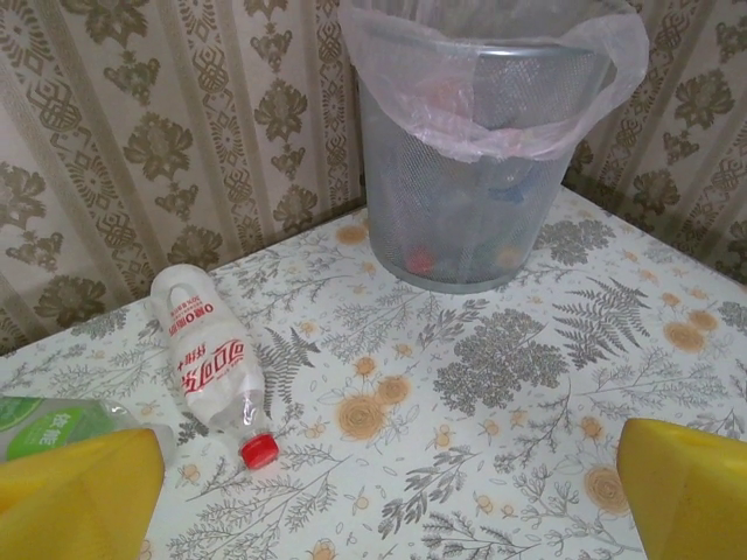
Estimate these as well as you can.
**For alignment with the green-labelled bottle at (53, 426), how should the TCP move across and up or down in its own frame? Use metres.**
0.255 to the left, then 0.183 down

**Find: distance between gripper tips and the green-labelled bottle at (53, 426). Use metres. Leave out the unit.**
0.370

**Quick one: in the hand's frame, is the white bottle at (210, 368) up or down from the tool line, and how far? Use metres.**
0.179 down

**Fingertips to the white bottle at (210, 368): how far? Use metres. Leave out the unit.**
0.355

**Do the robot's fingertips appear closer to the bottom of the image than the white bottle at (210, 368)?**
yes

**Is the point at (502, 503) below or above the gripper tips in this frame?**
below

